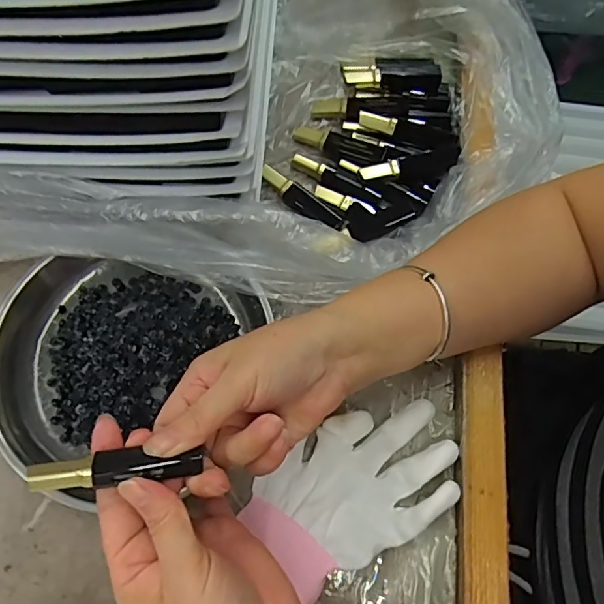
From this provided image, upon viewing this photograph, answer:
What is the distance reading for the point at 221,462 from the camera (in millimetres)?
270

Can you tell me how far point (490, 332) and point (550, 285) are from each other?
0.047 m

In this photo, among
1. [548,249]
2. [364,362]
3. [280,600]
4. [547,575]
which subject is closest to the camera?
[280,600]

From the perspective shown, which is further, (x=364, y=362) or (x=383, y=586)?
(x=383, y=586)

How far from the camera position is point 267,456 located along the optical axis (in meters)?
0.259

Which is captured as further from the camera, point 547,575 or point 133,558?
point 547,575

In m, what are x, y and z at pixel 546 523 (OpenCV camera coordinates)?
(0.180, 0.163, 0.372)

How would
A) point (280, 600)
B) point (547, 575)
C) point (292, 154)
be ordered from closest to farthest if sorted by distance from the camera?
point (280, 600)
point (547, 575)
point (292, 154)

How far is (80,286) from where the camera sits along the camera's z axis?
0.398m

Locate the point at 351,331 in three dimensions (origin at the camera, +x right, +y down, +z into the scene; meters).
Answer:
(0.028, 0.017, 0.286)

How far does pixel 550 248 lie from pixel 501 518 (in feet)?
0.579

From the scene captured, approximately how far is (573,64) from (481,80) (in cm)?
112.1

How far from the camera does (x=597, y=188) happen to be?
0.321 meters

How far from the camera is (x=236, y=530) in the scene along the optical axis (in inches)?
11.00

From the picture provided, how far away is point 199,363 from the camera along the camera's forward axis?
28.9 centimetres

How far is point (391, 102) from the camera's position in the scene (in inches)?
16.91

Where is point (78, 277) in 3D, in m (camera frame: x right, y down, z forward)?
(-0.181, -0.020, 0.402)

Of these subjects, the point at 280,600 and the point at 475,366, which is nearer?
the point at 280,600

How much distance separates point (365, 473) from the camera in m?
0.349

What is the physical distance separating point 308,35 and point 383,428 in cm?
35.7

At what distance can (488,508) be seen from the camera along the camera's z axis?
1.084 ft

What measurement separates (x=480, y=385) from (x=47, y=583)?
0.325 m

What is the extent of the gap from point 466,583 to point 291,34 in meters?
0.471
